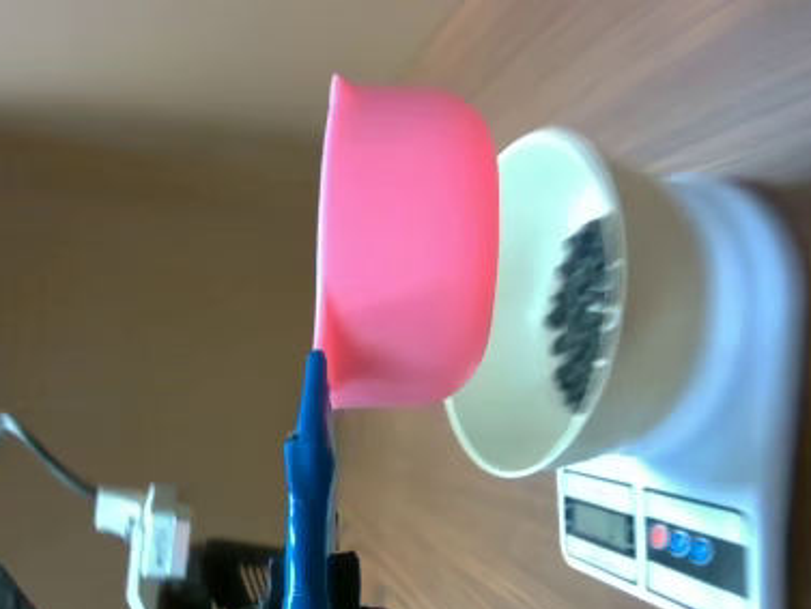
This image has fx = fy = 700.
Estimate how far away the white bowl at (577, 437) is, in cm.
29.7
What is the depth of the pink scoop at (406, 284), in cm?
14.0
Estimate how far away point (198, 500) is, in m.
1.09
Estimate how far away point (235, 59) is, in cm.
82.6
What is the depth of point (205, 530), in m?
1.10
